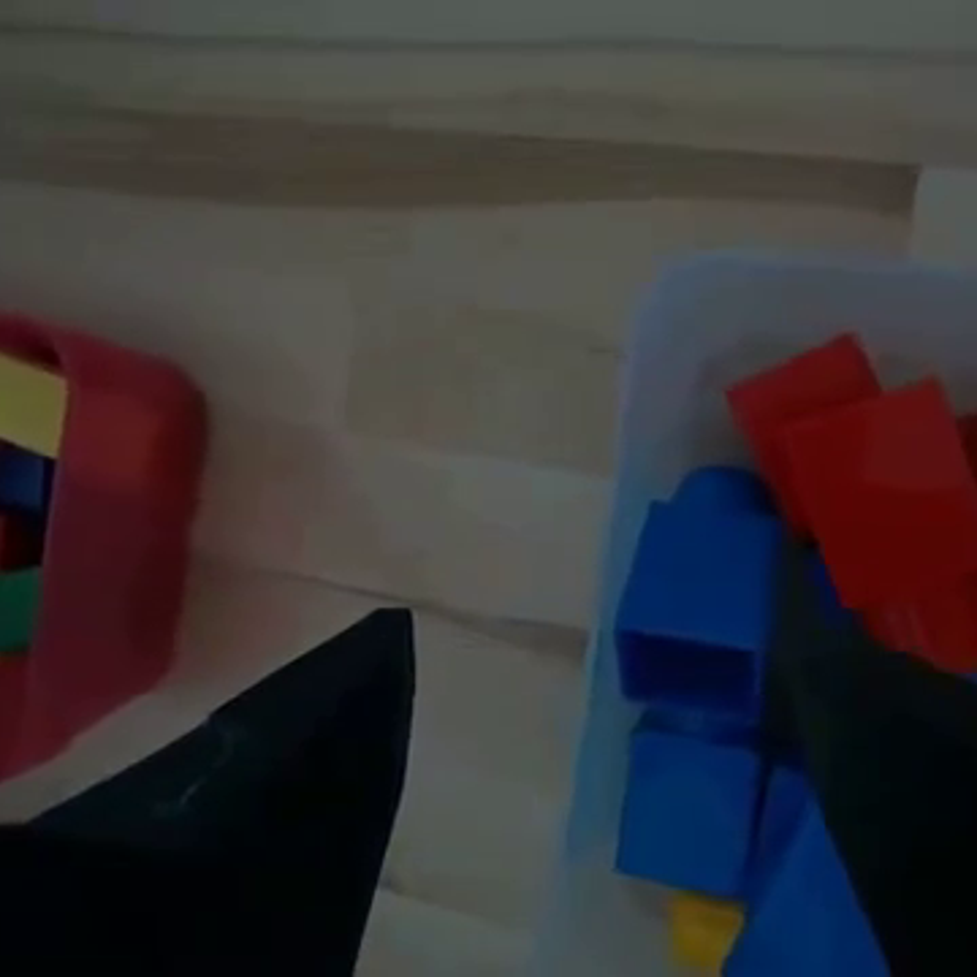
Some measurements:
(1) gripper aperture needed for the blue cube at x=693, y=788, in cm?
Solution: 2.9 centimetres
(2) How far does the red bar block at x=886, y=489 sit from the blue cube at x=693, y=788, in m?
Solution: 0.085 metres
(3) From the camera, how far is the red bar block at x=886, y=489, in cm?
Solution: 17.8 centimetres
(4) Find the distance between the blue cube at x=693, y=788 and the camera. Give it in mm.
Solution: 211 millimetres
